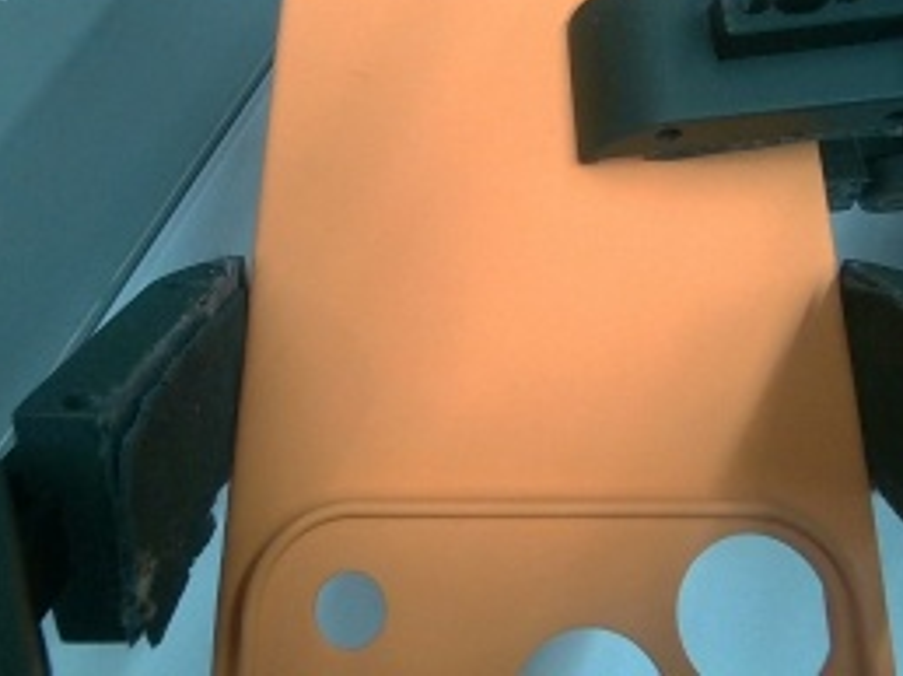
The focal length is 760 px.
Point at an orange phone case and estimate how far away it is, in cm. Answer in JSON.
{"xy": [547, 404], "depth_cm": 8.1}
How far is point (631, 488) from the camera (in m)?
0.08
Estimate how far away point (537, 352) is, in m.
0.08
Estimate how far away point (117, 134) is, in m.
0.17
